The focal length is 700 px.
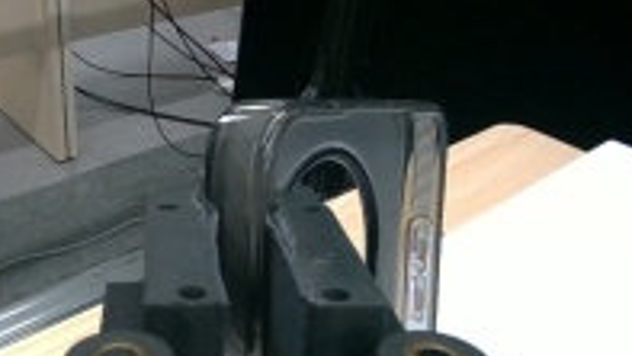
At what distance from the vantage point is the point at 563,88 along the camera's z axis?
1.279 m

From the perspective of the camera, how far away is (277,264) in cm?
9.2

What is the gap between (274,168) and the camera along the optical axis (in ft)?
0.354

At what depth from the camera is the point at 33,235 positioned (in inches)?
58.91

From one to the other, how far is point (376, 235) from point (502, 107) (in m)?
1.289

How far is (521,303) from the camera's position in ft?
1.582

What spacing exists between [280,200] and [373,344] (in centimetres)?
3.2

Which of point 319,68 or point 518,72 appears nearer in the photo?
point 518,72

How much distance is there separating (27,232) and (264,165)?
1544 millimetres

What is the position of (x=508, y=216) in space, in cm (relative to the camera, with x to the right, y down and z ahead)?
(14.1, 3.0, 56.6)

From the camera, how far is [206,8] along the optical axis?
1814 mm

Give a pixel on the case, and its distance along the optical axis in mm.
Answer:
[412,200], 132 mm

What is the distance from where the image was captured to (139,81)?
2185mm

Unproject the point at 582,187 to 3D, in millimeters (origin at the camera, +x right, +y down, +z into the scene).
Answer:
(208, 8, 612)

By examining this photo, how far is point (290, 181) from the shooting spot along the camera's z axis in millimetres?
112

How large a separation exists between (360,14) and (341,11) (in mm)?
44

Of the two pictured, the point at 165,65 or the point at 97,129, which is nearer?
the point at 97,129

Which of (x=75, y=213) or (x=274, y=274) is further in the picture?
(x=75, y=213)
